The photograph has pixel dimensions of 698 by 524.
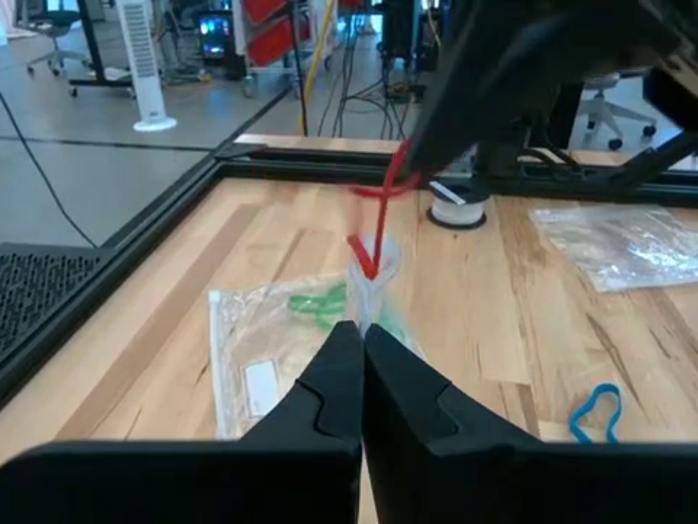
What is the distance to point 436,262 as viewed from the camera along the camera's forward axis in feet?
1.554

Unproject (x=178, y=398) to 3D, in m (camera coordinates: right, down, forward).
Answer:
(-0.120, 0.095, 0.321)

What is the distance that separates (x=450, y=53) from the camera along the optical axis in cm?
15.8

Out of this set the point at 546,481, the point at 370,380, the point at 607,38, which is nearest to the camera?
the point at 546,481

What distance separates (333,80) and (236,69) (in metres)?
0.873

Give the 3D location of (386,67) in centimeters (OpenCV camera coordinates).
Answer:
(27.5, -147.6, 361.6)

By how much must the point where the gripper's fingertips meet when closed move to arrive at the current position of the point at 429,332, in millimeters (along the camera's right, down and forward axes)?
(62, 37, 275)

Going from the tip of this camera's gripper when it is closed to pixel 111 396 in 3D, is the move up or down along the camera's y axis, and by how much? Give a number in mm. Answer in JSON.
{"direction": "down", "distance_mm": 75}

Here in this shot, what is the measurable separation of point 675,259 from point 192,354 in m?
0.461

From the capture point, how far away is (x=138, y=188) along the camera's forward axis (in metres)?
2.347

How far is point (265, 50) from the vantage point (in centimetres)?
357.4

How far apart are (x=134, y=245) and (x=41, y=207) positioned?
2132 millimetres

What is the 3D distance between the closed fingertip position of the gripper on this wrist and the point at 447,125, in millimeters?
86

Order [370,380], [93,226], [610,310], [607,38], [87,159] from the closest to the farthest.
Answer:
[370,380], [607,38], [610,310], [93,226], [87,159]

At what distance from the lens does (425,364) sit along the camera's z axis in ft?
0.266

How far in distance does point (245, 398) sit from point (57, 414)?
129 mm

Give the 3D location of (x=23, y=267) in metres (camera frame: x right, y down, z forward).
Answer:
(-0.520, 0.008, 0.714)

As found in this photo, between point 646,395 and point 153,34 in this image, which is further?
point 153,34

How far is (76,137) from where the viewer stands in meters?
2.996

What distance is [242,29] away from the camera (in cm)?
351.7

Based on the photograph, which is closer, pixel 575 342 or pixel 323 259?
pixel 575 342

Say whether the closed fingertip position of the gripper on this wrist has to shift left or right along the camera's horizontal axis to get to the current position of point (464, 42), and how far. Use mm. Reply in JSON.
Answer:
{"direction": "right", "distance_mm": 33}

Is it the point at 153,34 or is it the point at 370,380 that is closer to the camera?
the point at 370,380

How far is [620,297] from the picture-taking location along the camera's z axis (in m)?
0.429

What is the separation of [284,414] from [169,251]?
46.3cm

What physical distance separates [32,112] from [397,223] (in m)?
4.040

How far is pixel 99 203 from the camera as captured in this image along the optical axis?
7.210ft
